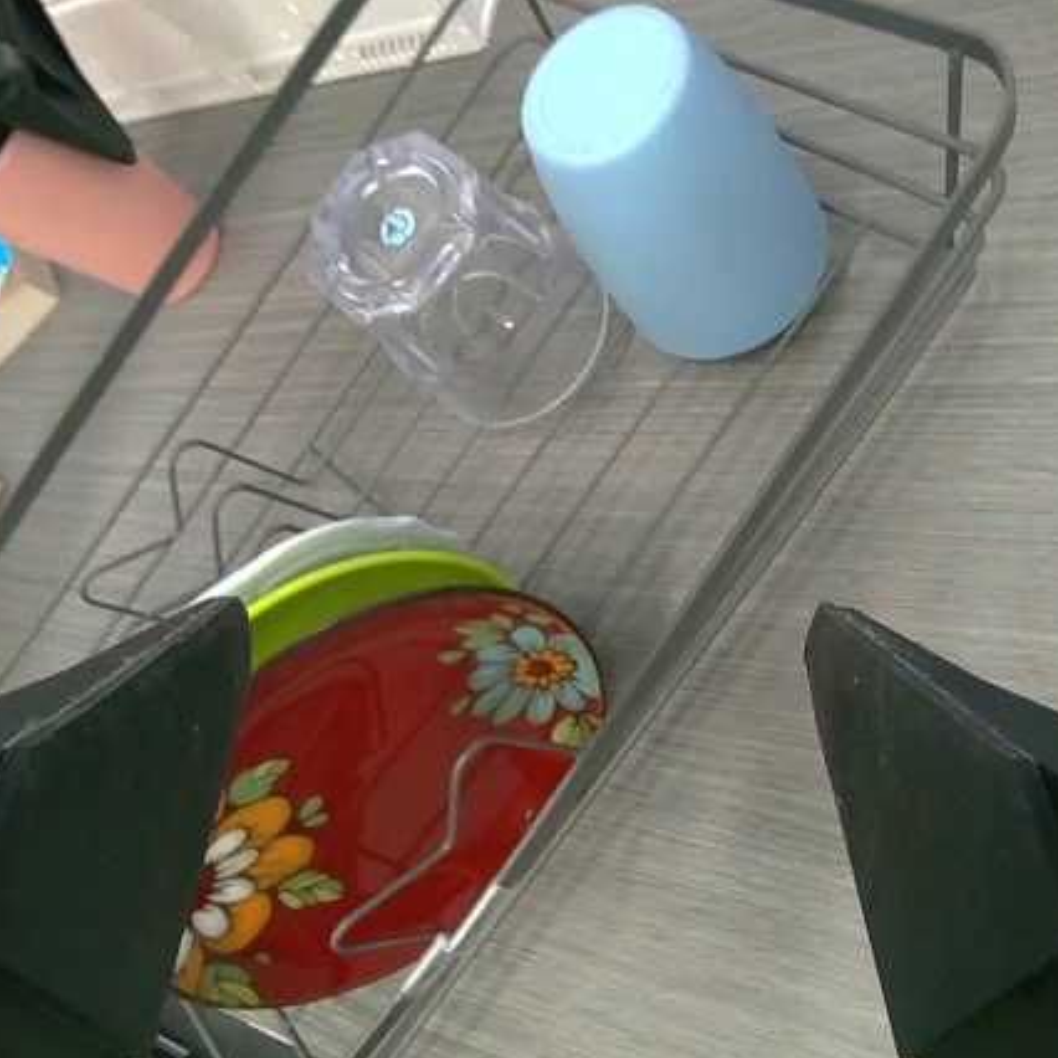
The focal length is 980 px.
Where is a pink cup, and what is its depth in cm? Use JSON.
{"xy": [108, 219], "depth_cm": 47.5}
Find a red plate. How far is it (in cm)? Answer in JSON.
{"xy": [440, 711], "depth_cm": 29.9}
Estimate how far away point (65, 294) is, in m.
0.598
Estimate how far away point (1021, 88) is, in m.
0.344
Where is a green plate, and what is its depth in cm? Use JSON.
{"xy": [356, 584], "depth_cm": 27.5}
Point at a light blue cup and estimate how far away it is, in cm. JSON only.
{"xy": [676, 189], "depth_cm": 27.0}
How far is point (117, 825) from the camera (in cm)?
10.4
